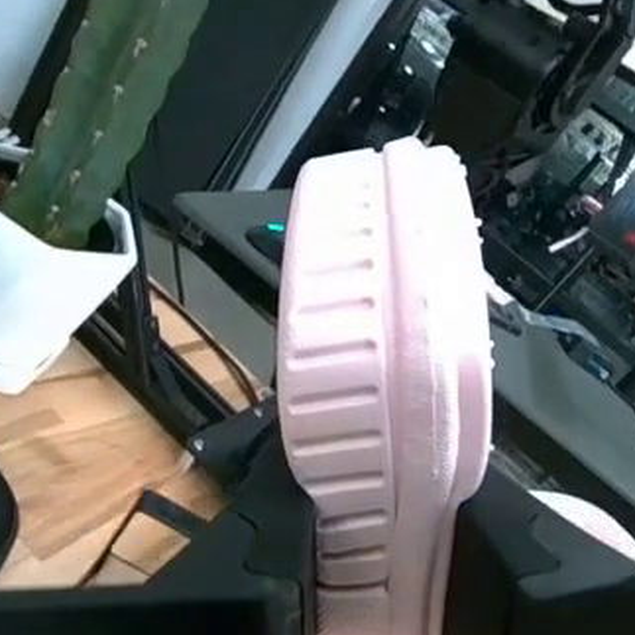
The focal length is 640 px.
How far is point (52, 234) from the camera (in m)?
0.433
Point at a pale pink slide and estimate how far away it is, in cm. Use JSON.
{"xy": [382, 348], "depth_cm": 8.1}
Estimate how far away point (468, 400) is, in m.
0.081
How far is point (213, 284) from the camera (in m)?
0.845
